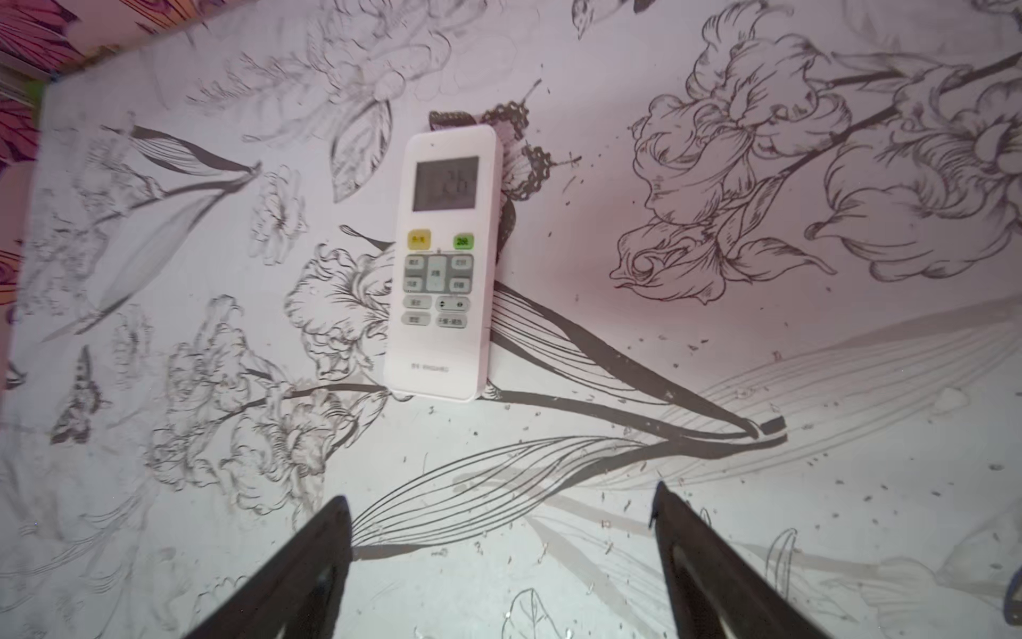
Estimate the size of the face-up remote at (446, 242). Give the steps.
True size: about 13.2 cm
Edge pixels: (433, 397), (457, 128)
Size in pixels = sqrt((457 - 433)^2 + (397 - 128)^2) = 270 px
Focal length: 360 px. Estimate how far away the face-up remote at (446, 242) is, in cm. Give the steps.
Depth = focal length * true size / size in pixels = 360 * 13.2 / 270 = 17.6 cm
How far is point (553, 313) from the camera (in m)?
0.18
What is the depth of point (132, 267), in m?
0.30
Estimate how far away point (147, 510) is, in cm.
27.1
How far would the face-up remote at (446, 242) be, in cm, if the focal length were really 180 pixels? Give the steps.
Depth = focal length * true size / size in pixels = 180 * 13.2 / 270 = 8.8 cm
